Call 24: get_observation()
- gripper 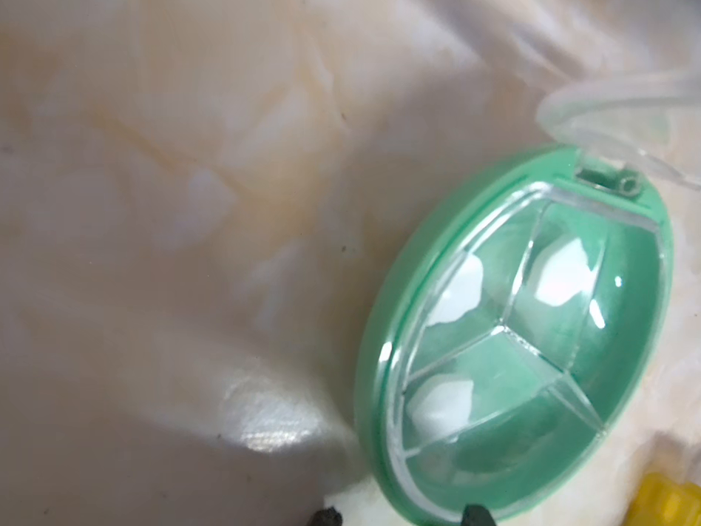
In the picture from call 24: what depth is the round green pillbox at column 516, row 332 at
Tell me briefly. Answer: Looks like 9.8 centimeters.
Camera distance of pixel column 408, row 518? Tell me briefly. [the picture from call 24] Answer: Depth: 8.7 centimeters.
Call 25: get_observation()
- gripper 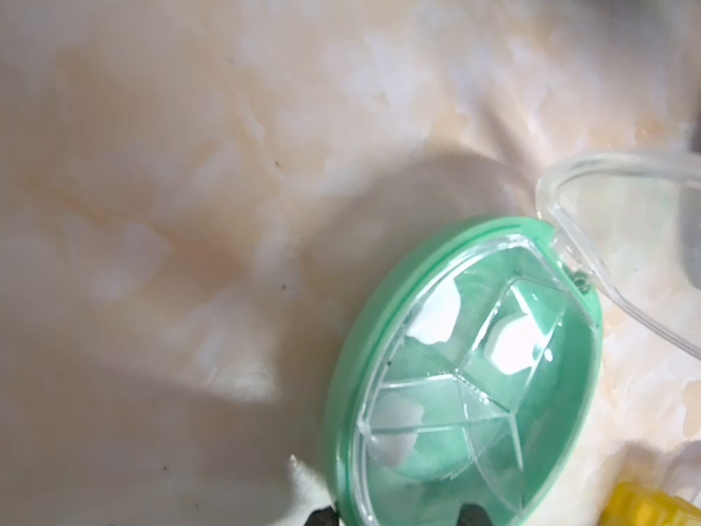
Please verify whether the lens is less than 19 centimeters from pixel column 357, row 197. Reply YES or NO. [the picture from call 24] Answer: YES
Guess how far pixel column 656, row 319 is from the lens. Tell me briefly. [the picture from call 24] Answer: Looks like 10.7 centimeters.
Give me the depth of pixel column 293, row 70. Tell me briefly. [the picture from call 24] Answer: Approximately 7.2 centimeters.
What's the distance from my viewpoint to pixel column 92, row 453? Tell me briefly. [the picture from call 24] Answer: Maybe 7.1 centimeters.
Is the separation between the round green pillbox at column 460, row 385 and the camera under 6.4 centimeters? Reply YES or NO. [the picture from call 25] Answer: NO
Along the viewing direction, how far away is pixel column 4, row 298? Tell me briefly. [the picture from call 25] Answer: Roughly 6.9 centimeters from the viewpoint.
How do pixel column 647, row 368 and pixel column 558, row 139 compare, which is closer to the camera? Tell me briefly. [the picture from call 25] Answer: Pretty sure it's pixel column 558, row 139.
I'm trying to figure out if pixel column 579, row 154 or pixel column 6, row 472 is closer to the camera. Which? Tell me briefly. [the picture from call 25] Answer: pixel column 6, row 472
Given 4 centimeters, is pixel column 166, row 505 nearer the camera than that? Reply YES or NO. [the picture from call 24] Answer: NO
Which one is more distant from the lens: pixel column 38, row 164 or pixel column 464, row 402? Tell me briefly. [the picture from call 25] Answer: Pixel column 464, row 402 sits farther back.
